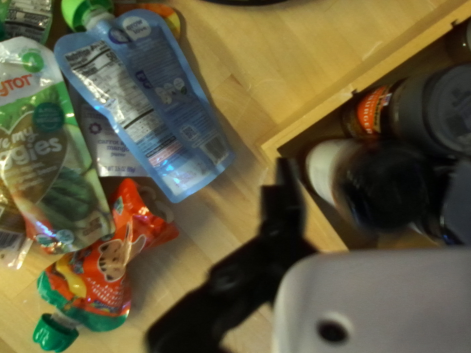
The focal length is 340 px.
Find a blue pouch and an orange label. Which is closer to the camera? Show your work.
Blue pouch: pixel (152, 105), depth ~ 22.6 cm
Orange label: pixel (372, 112), depth ~ 20.2 cm
Depths: 20.2 < 22.6
Closer: orange label
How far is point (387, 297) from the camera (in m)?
0.077
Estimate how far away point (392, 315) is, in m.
0.072
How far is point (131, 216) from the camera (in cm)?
22.6
